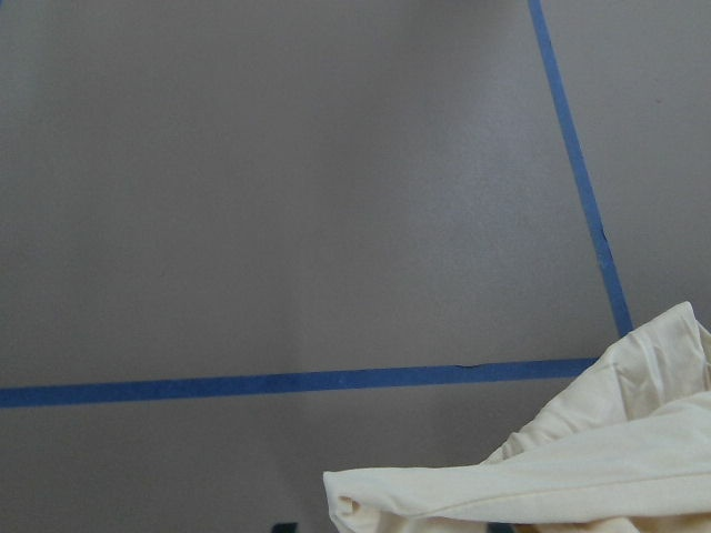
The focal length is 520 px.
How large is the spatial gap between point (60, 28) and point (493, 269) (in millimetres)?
339

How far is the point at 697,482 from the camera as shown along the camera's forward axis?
0.231m

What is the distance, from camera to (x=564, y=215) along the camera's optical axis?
0.329m

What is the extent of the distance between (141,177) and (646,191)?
0.324 meters

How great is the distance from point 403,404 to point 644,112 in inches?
10.70

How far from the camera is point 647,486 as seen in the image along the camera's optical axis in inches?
9.06

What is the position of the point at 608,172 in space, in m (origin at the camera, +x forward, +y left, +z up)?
(0.344, -0.168, 0.065)

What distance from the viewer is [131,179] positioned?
0.318 m

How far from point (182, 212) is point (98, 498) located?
6.27 inches

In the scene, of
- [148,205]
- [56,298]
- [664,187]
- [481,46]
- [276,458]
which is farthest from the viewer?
[481,46]

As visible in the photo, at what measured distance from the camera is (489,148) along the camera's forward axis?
34.5cm

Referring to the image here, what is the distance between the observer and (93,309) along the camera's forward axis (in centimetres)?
28.5

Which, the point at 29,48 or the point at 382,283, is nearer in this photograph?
the point at 382,283

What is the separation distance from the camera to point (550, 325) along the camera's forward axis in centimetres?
29.9

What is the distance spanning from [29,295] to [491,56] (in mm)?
340

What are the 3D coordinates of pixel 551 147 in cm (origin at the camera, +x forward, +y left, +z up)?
(34.9, -13.2, 8.3)

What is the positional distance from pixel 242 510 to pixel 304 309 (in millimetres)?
107

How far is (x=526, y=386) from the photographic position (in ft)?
0.933

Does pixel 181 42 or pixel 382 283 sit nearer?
pixel 382 283

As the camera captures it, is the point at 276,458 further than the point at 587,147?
No

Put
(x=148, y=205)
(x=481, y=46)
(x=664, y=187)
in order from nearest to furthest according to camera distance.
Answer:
(x=148, y=205) → (x=664, y=187) → (x=481, y=46)

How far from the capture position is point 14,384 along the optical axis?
0.268 m

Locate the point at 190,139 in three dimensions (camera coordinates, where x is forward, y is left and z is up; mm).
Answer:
(332, 106, 84)
